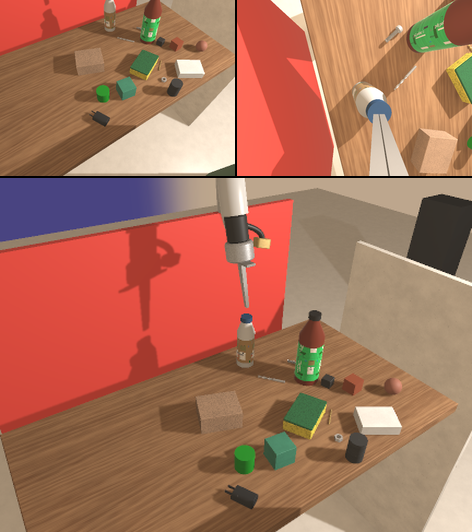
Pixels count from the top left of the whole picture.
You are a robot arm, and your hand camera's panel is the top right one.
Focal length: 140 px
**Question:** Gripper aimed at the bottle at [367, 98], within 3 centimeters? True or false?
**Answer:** True

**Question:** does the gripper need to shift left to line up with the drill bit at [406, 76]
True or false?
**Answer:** False

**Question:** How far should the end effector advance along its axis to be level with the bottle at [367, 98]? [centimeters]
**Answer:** Around 4.8 centimeters

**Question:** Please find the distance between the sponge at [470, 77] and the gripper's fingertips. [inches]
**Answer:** Around 11.3 inches

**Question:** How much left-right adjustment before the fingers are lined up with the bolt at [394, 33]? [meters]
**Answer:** 0.042 meters right

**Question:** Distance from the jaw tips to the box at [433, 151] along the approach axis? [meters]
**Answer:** Around 0.142 meters

